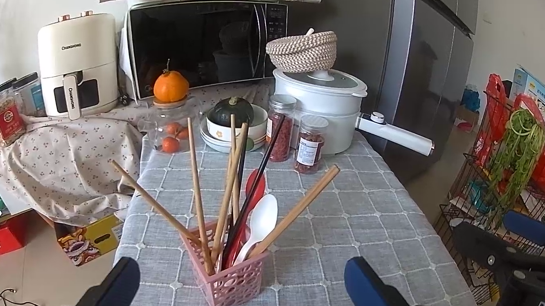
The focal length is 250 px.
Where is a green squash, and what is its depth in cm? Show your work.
Pixel: (237, 106)
Endpoints: (211, 109), (253, 113)
Size in the image = √((253 − 211)² + (113 − 109)²) = 42 px
True size ≈ 10.1 cm
Depth = focal length × true size ÷ size in the image = 250 × 10.1 ÷ 42 = 60.1 cm
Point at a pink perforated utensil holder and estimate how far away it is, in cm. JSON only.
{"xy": [235, 285], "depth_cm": 27.6}
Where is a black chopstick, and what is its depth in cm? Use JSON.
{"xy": [237, 228], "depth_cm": 28.2}
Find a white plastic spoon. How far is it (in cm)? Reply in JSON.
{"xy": [264, 213], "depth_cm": 27.6}
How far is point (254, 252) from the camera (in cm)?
26.9
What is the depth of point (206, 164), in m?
0.565
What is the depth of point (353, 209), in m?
0.456
